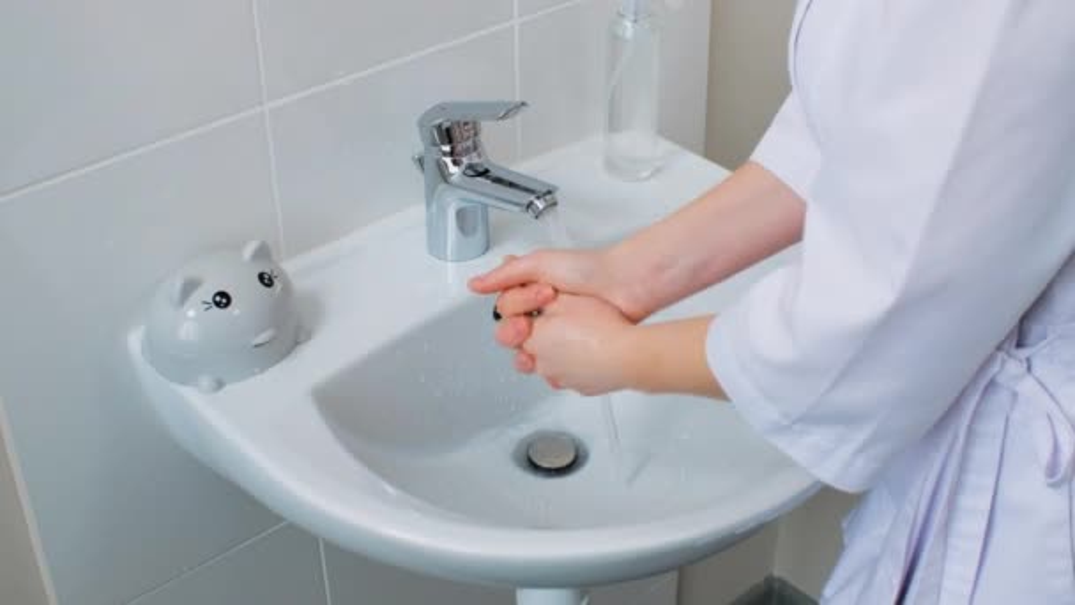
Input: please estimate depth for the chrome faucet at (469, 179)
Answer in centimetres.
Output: Estimated at 174.6 cm.
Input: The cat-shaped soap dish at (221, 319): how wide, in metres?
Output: Probably around 0.123 m.
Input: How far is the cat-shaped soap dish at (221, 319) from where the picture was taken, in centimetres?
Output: Estimated at 164.2 cm.
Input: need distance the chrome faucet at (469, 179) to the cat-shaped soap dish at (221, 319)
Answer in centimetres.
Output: I get 23.8 cm.
